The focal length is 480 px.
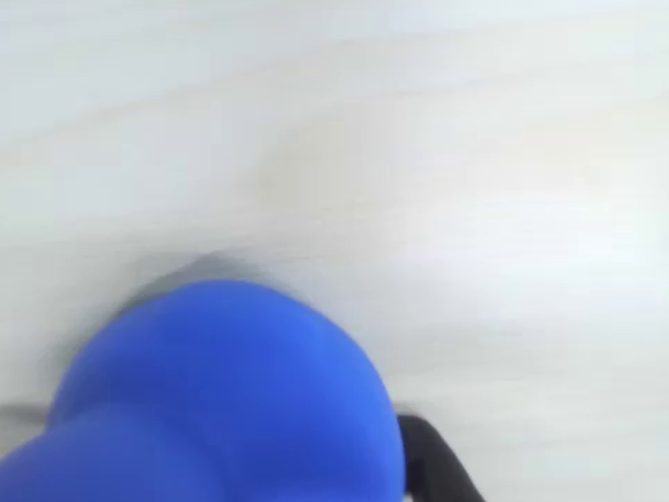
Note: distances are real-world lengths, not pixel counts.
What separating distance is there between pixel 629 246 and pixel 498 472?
0.200 ft

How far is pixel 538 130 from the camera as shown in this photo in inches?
4.73

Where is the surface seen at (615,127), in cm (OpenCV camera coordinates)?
(6.6, -2.9, 12.1)

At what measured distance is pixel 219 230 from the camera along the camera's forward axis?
0.374ft

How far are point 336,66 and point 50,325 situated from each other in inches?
3.60

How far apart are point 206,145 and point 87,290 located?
45mm

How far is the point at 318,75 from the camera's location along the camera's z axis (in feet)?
0.387

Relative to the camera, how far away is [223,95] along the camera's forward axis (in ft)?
0.382

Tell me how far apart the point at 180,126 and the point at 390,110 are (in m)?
0.050

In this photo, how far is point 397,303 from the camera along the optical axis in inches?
4.52

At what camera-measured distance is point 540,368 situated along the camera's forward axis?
11.4 centimetres

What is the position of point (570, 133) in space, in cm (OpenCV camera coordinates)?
(5.5, -2.7, 12.0)

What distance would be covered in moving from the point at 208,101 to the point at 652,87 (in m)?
0.105

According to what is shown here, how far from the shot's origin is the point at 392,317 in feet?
0.375

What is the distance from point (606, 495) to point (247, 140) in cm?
11.7

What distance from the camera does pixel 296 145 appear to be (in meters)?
0.117

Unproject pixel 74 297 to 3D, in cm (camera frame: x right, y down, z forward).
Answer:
(-6.2, 1.1, 11.1)

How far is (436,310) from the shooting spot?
11.5cm
